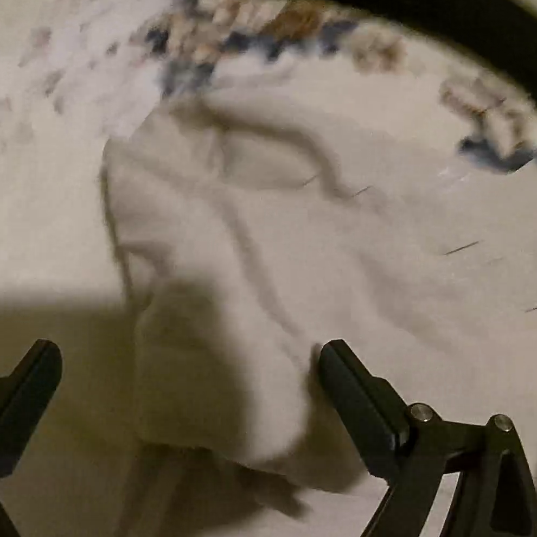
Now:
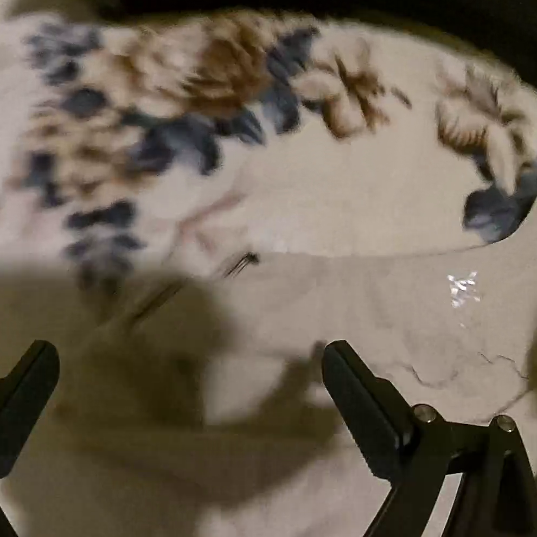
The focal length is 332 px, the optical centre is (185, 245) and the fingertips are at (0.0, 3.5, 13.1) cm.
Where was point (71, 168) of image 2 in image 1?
[178, 43]
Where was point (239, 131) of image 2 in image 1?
[293, 49]
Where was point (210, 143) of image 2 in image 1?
[273, 48]
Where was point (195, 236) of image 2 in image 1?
[252, 88]
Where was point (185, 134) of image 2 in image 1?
[257, 42]
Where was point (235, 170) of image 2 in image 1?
[287, 64]
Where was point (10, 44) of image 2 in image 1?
out of view
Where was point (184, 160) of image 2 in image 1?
[254, 52]
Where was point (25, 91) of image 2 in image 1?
[155, 2]
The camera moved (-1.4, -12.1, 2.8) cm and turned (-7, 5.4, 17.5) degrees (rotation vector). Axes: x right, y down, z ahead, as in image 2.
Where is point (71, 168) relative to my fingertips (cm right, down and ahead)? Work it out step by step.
Match in image 1: (178, 43)
Lens distortion: too large to triangulate
Estimated depth ~ 15.9 cm
Right of the camera ~ -5.8 cm
Down from the camera ~ -3.9 cm
From the fingertips = (right, down, depth) - fingertips = (-5.8, -3.9, 15.9) - (0.0, 3.5, 13.1) = (-5.8, -7.4, 2.8) cm
Between the fingers? no
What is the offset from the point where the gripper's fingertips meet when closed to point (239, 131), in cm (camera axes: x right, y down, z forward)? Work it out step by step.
Match in image 1: (293, 49)
Lens distortion: too large to triangulate
Estimated depth ~ 15.4 cm
Right of the camera ~ 2.6 cm
Down from the camera ~ -5.6 cm
From the fingertips = (right, down, depth) - fingertips = (2.6, -5.6, 15.4) - (0.0, 3.5, 13.1) = (2.6, -9.1, 2.3) cm
Between the fingers? no
